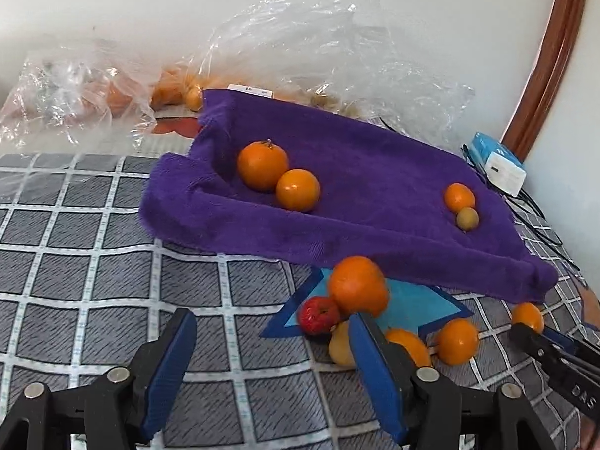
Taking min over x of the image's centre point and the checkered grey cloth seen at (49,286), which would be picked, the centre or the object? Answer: the object
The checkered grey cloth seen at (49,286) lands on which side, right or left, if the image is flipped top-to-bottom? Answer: left
